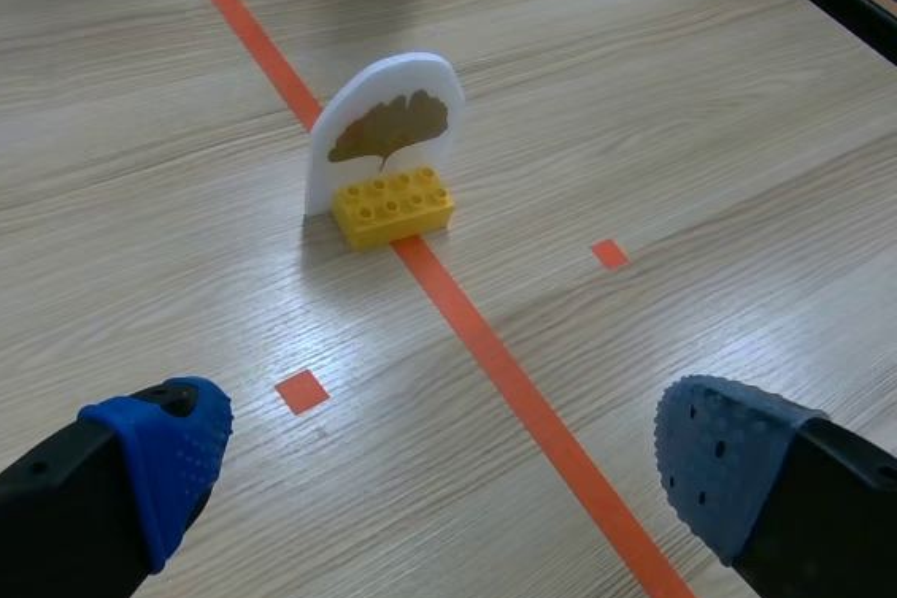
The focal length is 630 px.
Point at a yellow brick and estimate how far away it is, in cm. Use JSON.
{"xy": [386, 208], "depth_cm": 35.7}
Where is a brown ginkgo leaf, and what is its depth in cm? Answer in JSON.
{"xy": [391, 127], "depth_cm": 33.0}
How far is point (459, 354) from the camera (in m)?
0.341
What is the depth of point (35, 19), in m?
0.415
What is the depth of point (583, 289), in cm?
37.8
